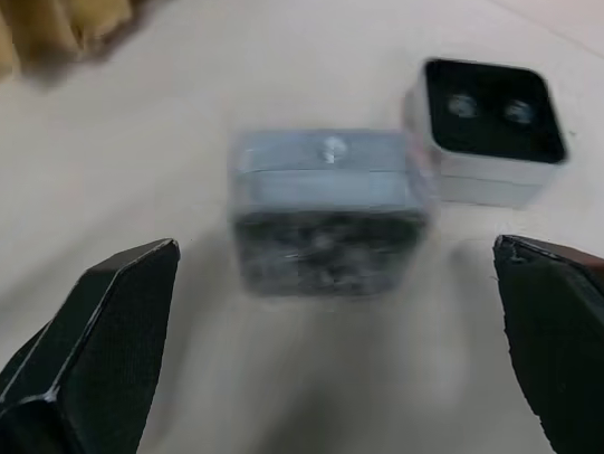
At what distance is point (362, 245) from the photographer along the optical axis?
10.5cm

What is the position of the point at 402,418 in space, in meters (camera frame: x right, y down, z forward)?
(0.023, 0.044, 0.102)

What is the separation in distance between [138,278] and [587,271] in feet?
0.25

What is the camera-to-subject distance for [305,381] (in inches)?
4.18

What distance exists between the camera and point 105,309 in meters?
0.07

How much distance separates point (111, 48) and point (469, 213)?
0.14 metres

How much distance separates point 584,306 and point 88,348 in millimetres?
74

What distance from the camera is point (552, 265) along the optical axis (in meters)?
0.08

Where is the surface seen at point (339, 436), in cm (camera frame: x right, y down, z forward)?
(0.9, 4.8, 10.0)

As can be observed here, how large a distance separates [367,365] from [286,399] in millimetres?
22

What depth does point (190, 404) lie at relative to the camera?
10.1 cm

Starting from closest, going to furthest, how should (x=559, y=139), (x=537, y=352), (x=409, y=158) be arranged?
(x=537, y=352), (x=409, y=158), (x=559, y=139)

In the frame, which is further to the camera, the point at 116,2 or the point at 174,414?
the point at 116,2

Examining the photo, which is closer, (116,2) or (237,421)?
(237,421)

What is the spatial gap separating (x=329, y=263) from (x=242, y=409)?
0.131 feet

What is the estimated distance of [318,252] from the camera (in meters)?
0.11

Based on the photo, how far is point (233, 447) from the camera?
0.10 m

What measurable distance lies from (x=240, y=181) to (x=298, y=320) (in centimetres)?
4.0

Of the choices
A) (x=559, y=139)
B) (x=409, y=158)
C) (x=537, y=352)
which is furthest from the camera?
(x=559, y=139)

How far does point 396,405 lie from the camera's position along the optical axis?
10.4 centimetres

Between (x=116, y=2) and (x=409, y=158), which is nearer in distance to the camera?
(x=409, y=158)

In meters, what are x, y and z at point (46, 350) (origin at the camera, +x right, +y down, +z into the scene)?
(-0.035, 0.017, 0.060)

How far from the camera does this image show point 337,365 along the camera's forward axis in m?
0.11
